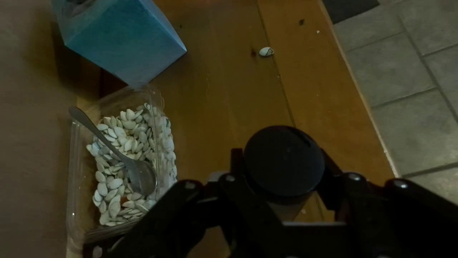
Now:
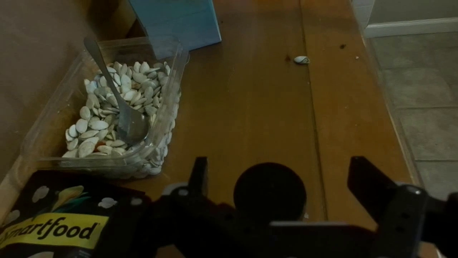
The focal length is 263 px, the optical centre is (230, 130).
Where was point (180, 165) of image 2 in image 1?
hidden
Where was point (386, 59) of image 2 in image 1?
out of view
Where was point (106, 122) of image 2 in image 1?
[120, 178]
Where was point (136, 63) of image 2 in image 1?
[121, 112]
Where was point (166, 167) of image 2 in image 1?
hidden
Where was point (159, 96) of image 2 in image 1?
[152, 137]
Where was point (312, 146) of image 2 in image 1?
hidden
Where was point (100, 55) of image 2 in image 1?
[88, 119]
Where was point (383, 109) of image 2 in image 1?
[351, 86]
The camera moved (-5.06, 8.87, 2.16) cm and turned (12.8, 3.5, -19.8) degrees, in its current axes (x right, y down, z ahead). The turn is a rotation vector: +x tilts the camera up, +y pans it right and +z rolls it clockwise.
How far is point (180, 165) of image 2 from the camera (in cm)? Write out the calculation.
Same point in image 1: hidden, so can't triangulate
Estimated depth ≈ 29.1 cm
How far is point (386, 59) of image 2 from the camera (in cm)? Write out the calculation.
Same point in image 1: out of view, so can't triangulate
Estimated depth ≈ 154.0 cm
